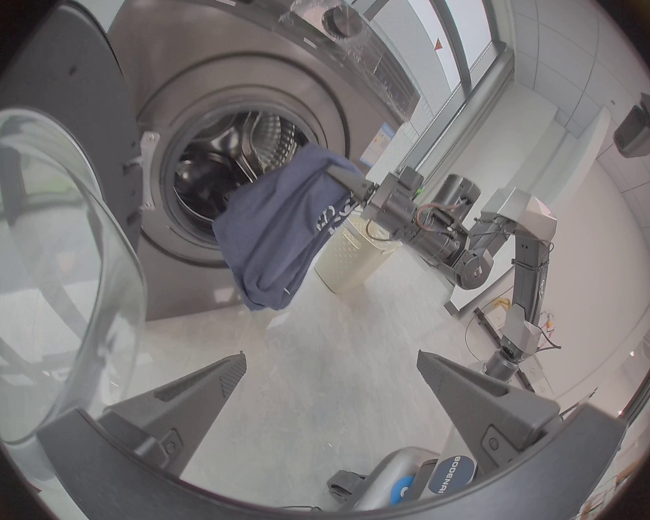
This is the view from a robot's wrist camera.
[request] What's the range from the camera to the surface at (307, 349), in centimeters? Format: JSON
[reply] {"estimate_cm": 65.5}
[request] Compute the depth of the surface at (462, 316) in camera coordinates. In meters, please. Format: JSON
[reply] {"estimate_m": 1.599}
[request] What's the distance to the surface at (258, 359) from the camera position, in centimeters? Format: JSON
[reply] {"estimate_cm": 53.5}
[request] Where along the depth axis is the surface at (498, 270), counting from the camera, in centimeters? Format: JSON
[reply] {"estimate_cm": 131.9}
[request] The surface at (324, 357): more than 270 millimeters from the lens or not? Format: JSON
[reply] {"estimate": true}
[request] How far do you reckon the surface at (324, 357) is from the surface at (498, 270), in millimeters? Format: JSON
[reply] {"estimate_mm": 1769}
